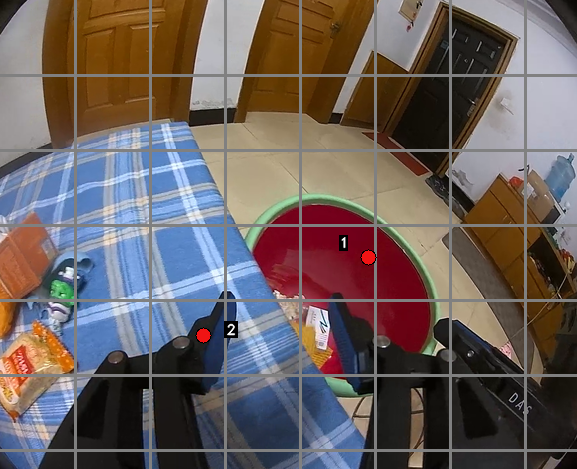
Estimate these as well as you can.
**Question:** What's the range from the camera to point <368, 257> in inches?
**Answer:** 13.7 inches

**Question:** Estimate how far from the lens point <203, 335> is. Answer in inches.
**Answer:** 3.1 inches

